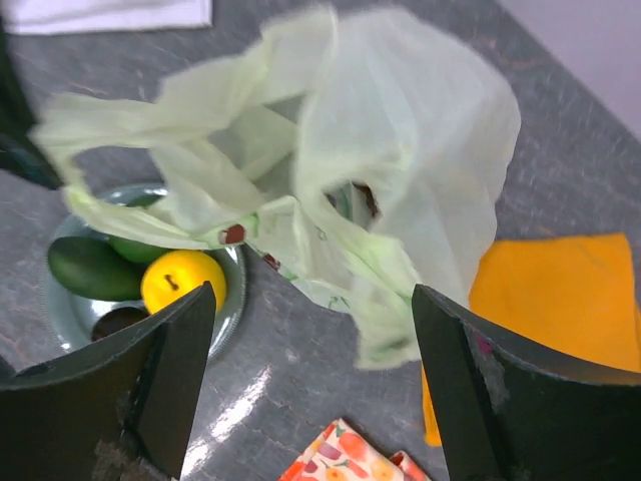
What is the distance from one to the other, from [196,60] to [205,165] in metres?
0.252

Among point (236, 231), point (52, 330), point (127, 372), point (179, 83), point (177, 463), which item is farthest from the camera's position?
point (52, 330)

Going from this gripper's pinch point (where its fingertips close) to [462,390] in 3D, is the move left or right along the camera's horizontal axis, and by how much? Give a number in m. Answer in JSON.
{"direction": "right", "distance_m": 0.038}

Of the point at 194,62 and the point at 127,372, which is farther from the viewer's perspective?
the point at 194,62

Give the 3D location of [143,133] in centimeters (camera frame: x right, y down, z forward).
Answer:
(-9.4, -5.8, 21.0)

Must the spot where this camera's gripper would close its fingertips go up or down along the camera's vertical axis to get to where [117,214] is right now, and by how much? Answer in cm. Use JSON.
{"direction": "up", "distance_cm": 3.8}

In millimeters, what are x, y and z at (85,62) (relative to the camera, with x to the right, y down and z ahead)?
(-273, -209, 453)

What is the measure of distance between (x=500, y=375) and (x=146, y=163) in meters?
0.452

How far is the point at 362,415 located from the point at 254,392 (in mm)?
122

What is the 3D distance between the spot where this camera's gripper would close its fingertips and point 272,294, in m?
0.299

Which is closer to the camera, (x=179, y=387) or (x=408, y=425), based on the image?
(x=179, y=387)

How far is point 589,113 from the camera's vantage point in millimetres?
466

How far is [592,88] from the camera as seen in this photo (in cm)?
46.5

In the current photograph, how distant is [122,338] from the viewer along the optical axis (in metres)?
0.095

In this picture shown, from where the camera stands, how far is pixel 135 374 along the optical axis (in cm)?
8.3

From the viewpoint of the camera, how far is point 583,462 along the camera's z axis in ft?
0.190

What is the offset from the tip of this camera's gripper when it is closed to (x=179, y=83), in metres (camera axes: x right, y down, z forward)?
(-0.080, -0.113, 0.079)

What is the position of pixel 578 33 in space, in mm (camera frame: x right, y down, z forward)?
(290, -232, 432)

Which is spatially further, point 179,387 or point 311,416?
point 311,416

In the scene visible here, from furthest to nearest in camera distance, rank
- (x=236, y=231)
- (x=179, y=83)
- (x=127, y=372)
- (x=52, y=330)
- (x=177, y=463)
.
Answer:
(x=52, y=330)
(x=236, y=231)
(x=179, y=83)
(x=177, y=463)
(x=127, y=372)

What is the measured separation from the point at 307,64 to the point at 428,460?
421 millimetres

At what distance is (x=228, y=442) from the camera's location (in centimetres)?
42.9

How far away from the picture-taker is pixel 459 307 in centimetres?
12.0

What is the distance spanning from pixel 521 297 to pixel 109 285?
1.434 ft

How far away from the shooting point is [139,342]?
0.301 feet

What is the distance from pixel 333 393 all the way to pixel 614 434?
0.410 meters

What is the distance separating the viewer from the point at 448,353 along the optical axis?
10.8cm
